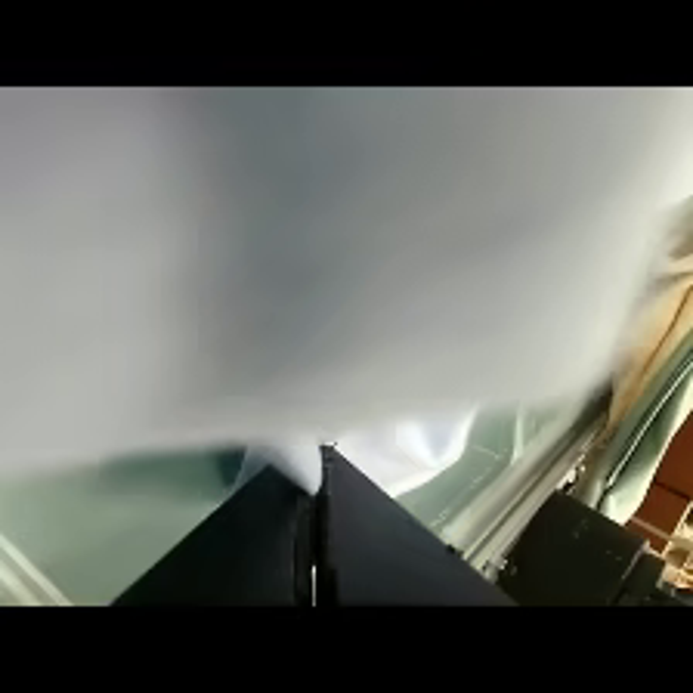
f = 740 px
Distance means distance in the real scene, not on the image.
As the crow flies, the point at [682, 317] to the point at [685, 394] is 3.1 inches.
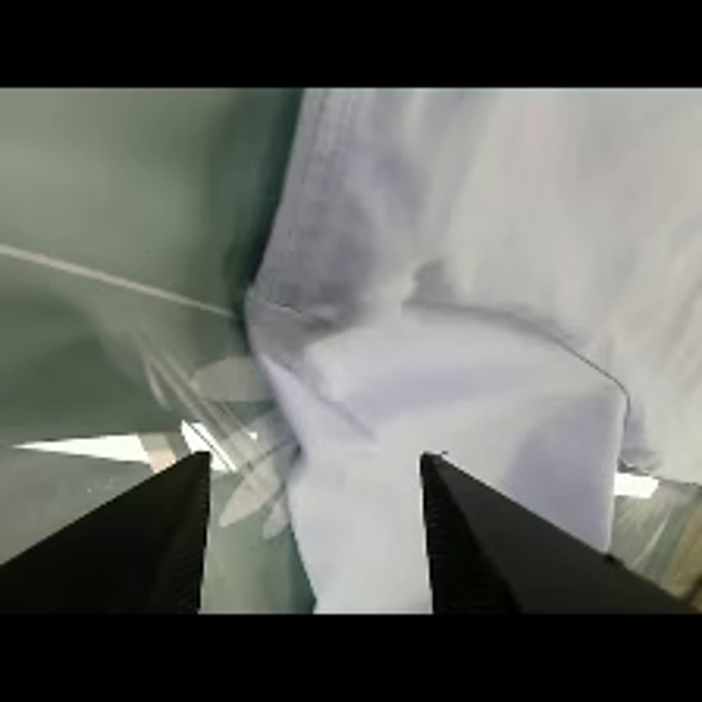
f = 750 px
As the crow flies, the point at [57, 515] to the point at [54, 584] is 4.5 inches.
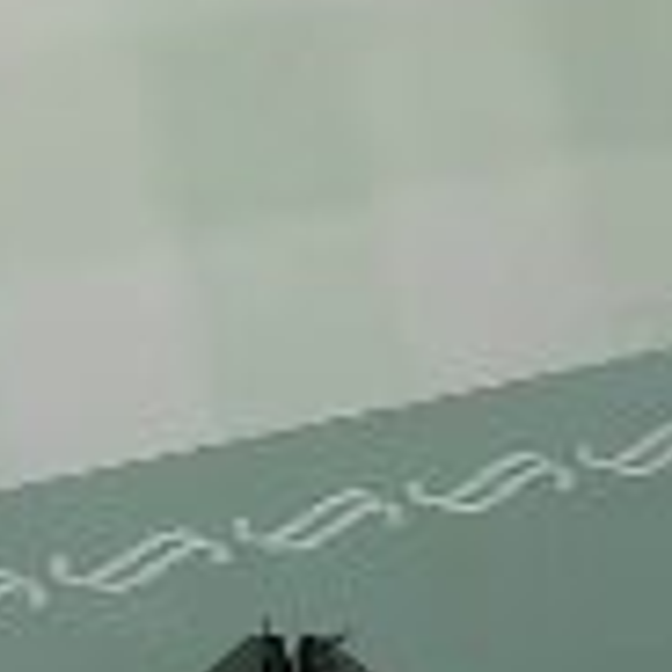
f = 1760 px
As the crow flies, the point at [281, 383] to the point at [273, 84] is 2.2 inches.
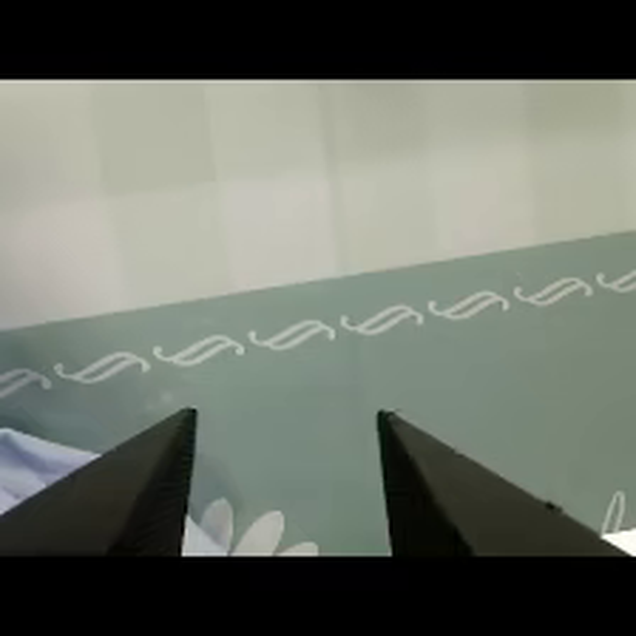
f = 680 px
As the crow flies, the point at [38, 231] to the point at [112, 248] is 1.0 inches.
